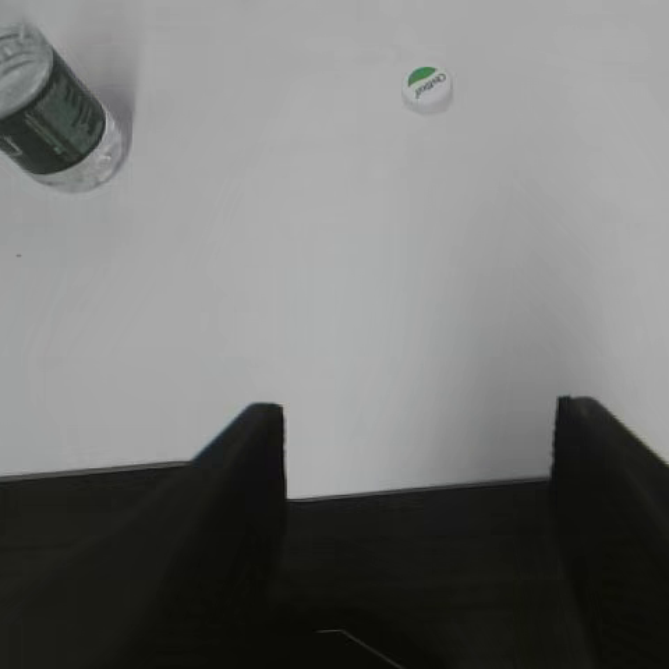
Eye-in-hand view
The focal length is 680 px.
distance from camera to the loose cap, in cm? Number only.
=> 42.4
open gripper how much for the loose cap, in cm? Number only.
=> 3.1
